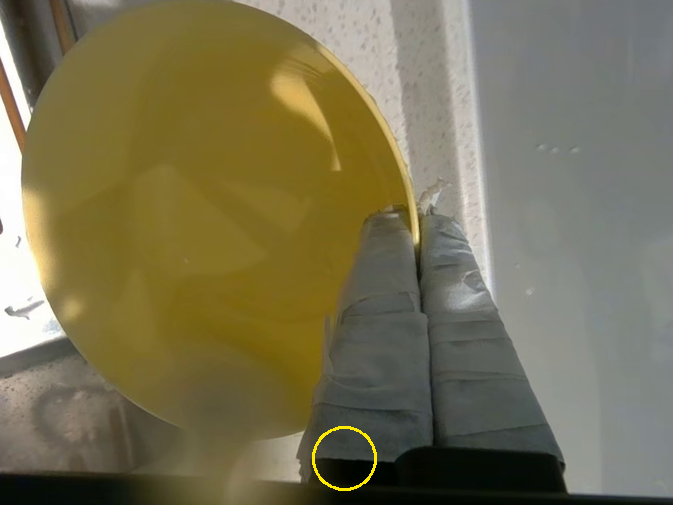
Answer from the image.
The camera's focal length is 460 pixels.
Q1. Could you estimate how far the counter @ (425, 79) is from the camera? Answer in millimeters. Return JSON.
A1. {"result_mm": 247}

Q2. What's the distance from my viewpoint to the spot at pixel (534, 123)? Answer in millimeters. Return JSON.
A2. {"result_mm": 220}

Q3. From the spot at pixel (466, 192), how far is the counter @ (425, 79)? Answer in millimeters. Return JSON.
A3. {"result_mm": 65}

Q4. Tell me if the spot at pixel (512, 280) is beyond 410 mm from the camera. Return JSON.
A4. {"result": false}

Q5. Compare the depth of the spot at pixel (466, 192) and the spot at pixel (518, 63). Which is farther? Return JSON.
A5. {"result": "spot at pixel (466, 192)"}

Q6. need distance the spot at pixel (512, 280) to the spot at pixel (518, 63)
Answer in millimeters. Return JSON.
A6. {"result_mm": 113}

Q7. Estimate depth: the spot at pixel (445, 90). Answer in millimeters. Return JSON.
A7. {"result_mm": 242}

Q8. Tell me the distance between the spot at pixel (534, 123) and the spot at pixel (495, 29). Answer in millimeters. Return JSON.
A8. {"result_mm": 49}

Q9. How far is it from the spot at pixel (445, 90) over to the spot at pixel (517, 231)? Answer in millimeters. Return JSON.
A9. {"result_mm": 85}

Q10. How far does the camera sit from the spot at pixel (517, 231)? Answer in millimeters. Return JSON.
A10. {"result_mm": 242}

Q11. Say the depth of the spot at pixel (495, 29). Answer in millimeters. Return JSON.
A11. {"result_mm": 216}

